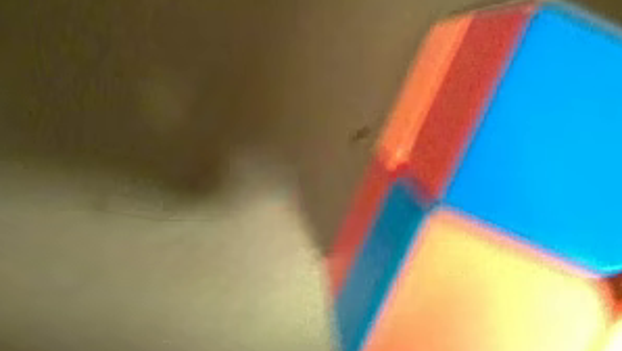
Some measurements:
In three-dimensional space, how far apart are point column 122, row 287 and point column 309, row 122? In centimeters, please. ~4.9 cm
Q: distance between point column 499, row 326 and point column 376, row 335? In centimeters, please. ~1.4 cm
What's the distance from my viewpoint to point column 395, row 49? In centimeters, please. ~12.6 cm
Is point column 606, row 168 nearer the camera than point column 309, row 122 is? yes
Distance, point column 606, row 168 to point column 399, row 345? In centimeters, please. ~3.0 cm
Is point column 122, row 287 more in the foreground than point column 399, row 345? no
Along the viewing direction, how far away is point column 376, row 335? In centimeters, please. ~7.7 cm
